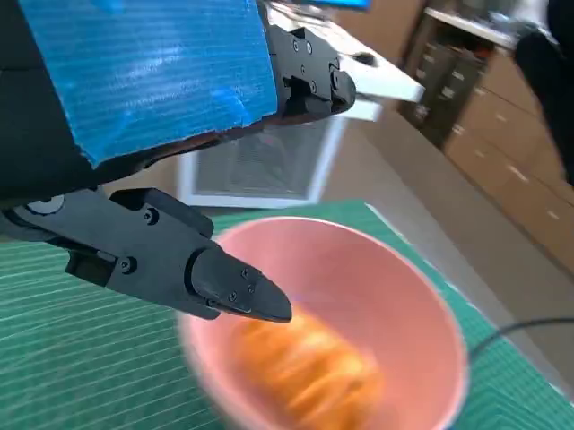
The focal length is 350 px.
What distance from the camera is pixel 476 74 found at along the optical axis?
2.315m

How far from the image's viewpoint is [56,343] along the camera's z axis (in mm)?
279

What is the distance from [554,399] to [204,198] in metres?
1.166

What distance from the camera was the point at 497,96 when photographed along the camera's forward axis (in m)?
2.128

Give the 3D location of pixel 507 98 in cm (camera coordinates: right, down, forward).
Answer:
(131.1, -70.2, 206.4)

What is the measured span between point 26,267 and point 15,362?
10.1cm

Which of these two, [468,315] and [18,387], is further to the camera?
[468,315]

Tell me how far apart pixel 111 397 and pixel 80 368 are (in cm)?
3.6

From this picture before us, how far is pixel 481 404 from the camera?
1.050 ft

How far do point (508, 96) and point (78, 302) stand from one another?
2430mm

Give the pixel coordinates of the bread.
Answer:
(305,372)

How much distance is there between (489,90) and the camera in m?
2.176

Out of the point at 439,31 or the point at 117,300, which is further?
the point at 439,31

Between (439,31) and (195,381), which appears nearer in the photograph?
(195,381)

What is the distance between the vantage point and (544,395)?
345 millimetres

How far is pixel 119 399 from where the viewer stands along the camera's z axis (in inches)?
10.14

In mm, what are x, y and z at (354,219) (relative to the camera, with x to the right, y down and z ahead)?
(102, 4, 524)

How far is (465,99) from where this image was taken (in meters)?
2.406
